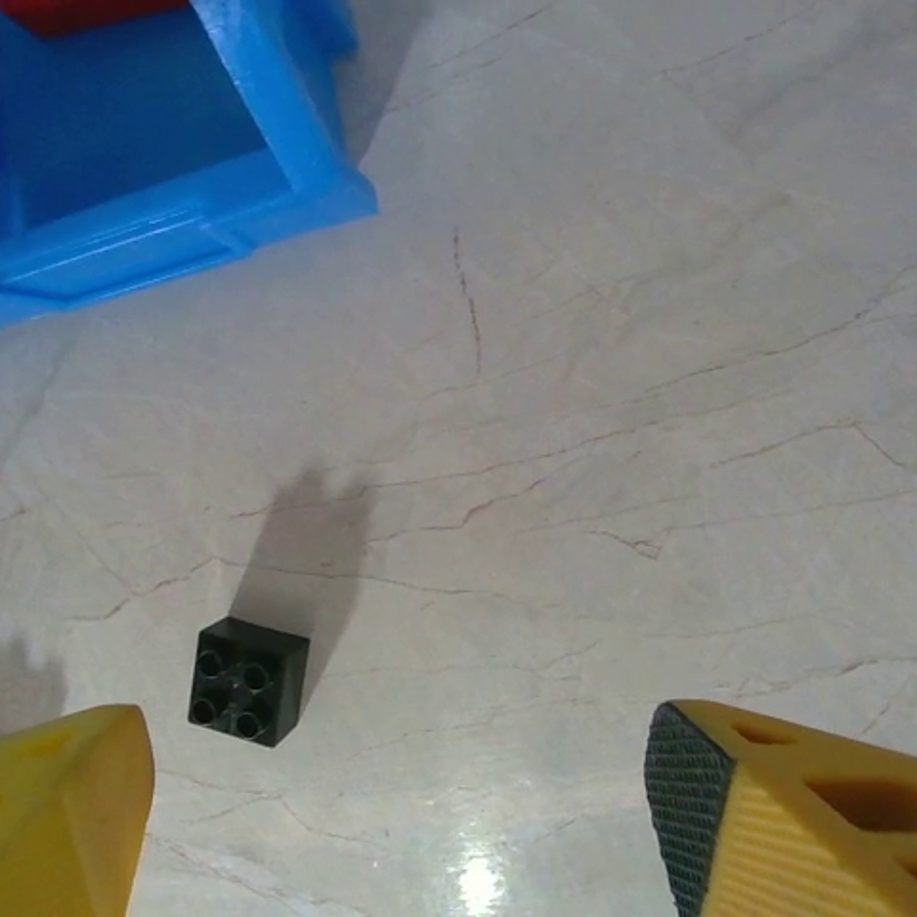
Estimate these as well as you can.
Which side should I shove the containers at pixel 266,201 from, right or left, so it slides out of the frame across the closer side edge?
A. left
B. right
B
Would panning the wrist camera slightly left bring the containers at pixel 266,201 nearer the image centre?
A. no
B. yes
B
